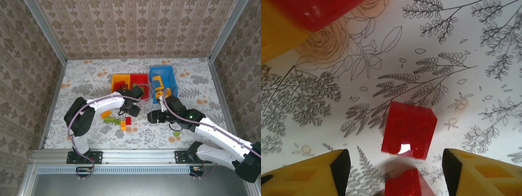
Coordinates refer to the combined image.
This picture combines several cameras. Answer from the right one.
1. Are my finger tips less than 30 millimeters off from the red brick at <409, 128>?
yes
